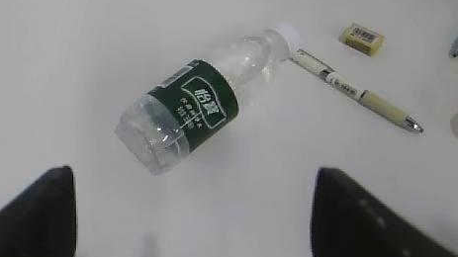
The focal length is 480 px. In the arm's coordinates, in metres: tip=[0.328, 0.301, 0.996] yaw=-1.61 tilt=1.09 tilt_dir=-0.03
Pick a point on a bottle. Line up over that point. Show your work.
Bottle: at (186, 109)
Where the gripper would land: below the picture
Gap right in the picture ≈ -0.004 m
Gap up in the picture ≈ 0.167 m
Picture right, in the arm's axes = (cos(yaw), sin(yaw)) = (cos(-1.61), sin(-1.61)) = (-0.039, -0.999)
Picture up, in the arm's axes = (-sin(yaw), cos(yaw)) = (0.999, -0.039)
Move = gap right × picture right + gap up × picture up = -0.004 × (-0.039, -0.999) + 0.167 × (0.999, -0.039) = (0.167, -0.003) m
New position = tip + move = (0.328, 0.301) + (0.167, -0.003) = (0.495, 0.298) m
Length of the move = √(0.167² + (-0.003)²) = 0.167 m
Lined up before moving (within 0.02 m)? 0.167 ≥ 0.02, so no
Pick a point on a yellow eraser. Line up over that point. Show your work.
Yellow eraser: at (357, 36)
Where the gripper would land: below the picture
Gap right in the picture ≈ 0.158 m
Gap up in the picture ≈ 0.281 m
Picture right, in the arm's axes = (cos(yaw), sin(yaw)) = (cos(-1.61), sin(-1.61)) = (-0.039, -0.999)
Picture up, in the arm's axes = (-sin(yaw), cos(yaw)) = (0.999, -0.039)
Move = gap right × picture right + gap up × picture up = 0.158 × (-0.039, -0.999) + 0.281 × (0.999, -0.039) = (0.275, -0.169) m
New position = tip + move = (0.328, 0.301) + (0.275, -0.169) = (0.603, 0.132) m
Length of the move = √(0.275² + (-0.169)²) = 0.323 m
Lined up before moving (within 0.02 m)? 0.323 ≥ 0.02, so no
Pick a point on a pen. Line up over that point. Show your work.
Pen: at (364, 97)
Where the gripper would land: below the picture
Gap right in the picture ≈ 0.150 m
Gap up in the picture ≈ 0.212 m
Picture right, in the arm's axes = (cos(yaw), sin(yaw)) = (cos(-1.61), sin(-1.61)) = (-0.039, -0.999)
Picture up, in the arm's axes = (-sin(yaw), cos(yaw)) = (0.999, -0.039)
Move = gap right × picture right + gap up × picture up = 0.150 × (-0.039, -0.999) + 0.212 × (0.999, -0.039) = (0.206, -0.158) m
New position = tip + move = (0.328, 0.301) + (0.206, -0.158) = (0.534, 0.143) m
Length of the move = √(0.206² + (-0.158)²) = 0.260 m
Lined up before moving (within 0.02 m)? 0.260 ≥ 0.02, so no
